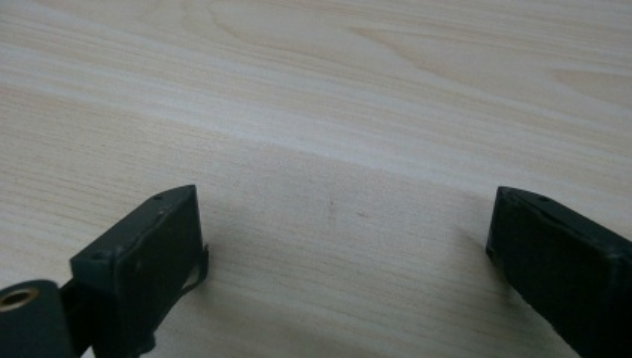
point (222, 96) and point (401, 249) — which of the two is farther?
point (222, 96)

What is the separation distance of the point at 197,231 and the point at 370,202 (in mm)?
58

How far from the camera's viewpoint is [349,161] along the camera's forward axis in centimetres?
11.9

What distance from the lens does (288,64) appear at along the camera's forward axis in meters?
0.140

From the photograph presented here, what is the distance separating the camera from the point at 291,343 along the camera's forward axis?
0.094 metres

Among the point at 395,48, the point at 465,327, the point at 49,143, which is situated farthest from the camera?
the point at 395,48

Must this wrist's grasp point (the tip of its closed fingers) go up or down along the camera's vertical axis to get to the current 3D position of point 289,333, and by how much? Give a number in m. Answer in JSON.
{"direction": "down", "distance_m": 0.039}

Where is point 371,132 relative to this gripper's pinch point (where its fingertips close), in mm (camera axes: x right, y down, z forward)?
(13, -24, 12)

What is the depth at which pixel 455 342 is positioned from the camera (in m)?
0.094

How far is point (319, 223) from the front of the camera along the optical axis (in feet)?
0.358

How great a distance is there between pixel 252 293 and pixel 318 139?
5.9cm

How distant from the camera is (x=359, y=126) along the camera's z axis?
0.126 metres

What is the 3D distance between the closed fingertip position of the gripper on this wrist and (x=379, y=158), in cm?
2.1

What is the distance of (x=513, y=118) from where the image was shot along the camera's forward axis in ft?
0.416

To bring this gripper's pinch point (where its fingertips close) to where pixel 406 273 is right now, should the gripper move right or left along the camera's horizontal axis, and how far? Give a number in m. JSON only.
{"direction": "right", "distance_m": 0.020}

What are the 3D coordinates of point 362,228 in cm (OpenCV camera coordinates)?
(1.6, 1.7, 10.8)

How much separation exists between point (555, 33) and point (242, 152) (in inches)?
5.98

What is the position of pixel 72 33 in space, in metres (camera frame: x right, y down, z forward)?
(-0.113, -0.067, 0.149)

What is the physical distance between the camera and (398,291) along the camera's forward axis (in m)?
0.100

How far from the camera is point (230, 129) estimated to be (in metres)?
0.125

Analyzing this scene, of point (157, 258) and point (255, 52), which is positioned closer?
point (157, 258)

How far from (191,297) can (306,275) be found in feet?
0.117

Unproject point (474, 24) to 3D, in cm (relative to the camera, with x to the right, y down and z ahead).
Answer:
(7.5, -7.2, 15.1)

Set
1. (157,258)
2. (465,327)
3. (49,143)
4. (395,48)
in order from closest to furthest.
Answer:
(157,258) → (465,327) → (49,143) → (395,48)

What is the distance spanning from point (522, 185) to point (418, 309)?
5.9 centimetres

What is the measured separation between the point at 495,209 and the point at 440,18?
0.354 feet

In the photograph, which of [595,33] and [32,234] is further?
[595,33]
